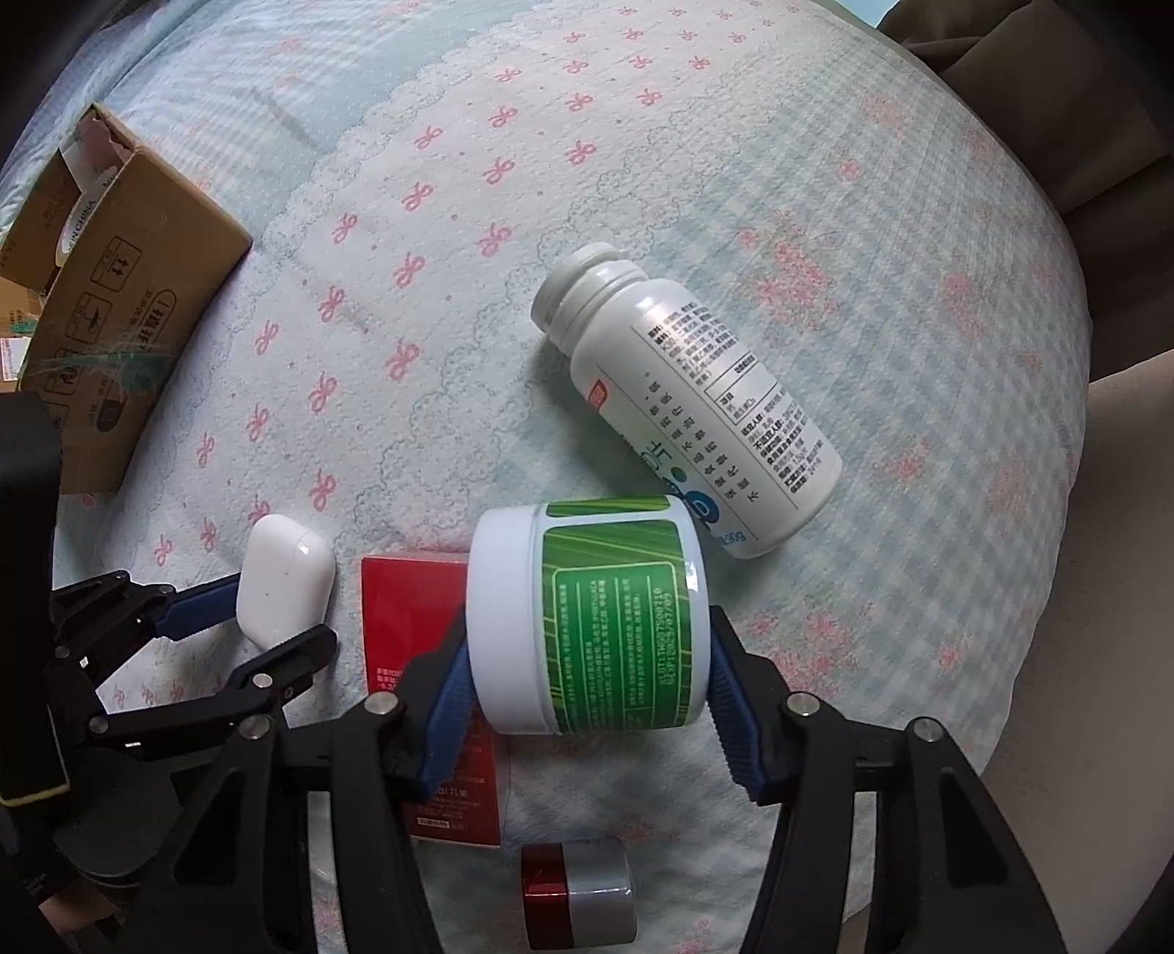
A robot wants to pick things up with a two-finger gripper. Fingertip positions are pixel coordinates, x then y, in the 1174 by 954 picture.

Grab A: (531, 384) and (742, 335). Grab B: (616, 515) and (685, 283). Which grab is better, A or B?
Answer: A

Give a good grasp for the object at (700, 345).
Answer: [[537, 393], [770, 362]]

